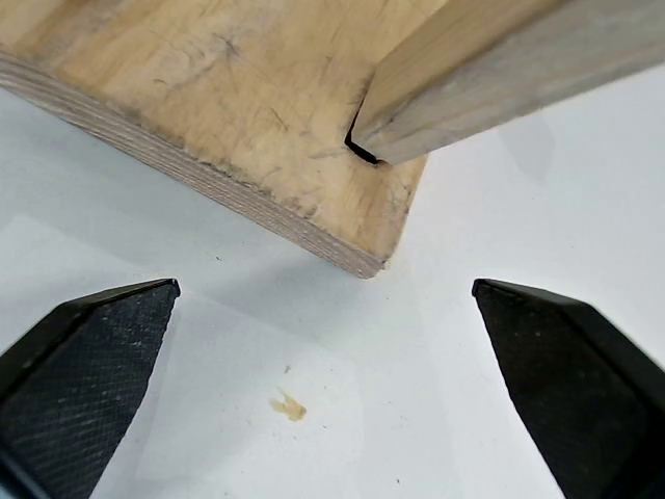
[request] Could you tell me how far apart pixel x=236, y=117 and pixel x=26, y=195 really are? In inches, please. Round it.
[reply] Looks like 3 inches.
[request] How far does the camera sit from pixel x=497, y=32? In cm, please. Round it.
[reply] Somewhere near 6 centimeters.
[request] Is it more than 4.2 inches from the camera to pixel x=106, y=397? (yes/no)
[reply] No.
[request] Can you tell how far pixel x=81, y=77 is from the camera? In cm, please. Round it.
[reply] I'd estimate 8 centimeters.
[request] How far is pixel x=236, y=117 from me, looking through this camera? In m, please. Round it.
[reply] 0.09 meters.
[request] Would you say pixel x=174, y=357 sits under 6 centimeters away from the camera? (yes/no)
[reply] No.
